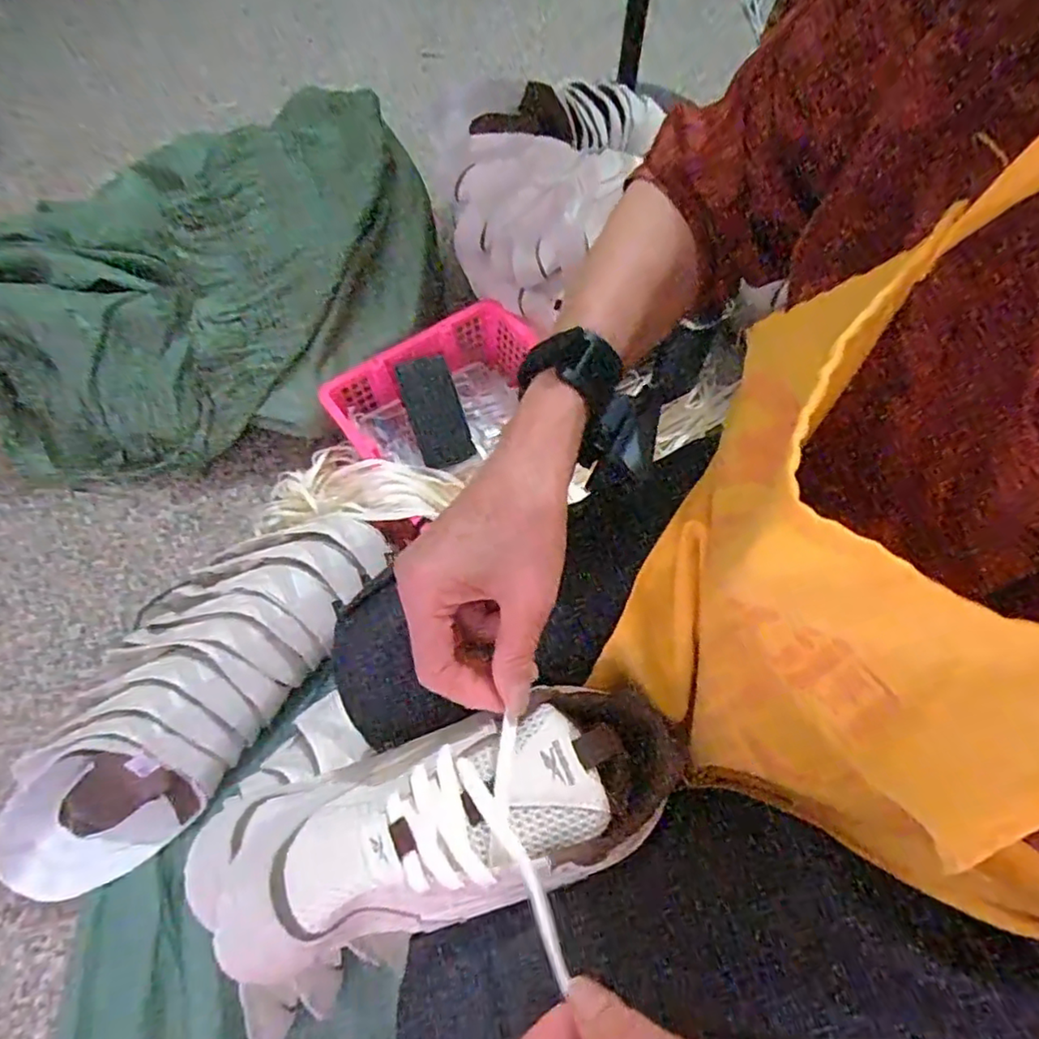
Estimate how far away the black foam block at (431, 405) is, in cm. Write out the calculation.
Edge pixels: (416, 358), (452, 466)
Actual span ≈ 17.0 cm
Span in the image = √((452 - 416)² + (466 - 358)²) = 114 px
Focal length ≈ 610 px
Distance from the camera = focal length · actual span / span in the image = 610 · 17.0 / 114 = 91.0 cm
